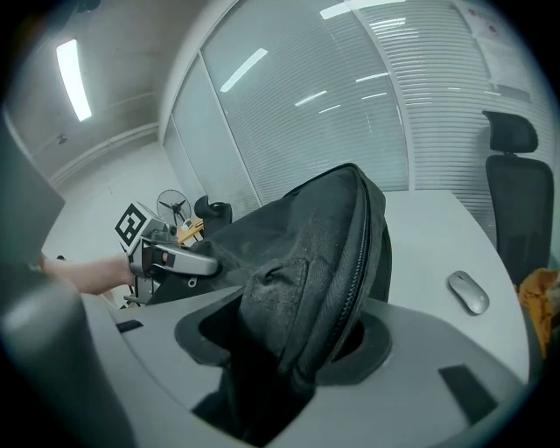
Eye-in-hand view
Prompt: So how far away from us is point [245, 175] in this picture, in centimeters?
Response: 108.7 cm

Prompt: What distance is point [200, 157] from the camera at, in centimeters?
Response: 134.0 cm

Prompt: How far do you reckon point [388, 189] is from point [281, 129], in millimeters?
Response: 686 mm

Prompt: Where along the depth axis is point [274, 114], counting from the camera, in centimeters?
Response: 66.6 cm

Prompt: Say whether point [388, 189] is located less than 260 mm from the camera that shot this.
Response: No

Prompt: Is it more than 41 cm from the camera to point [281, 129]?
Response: Yes

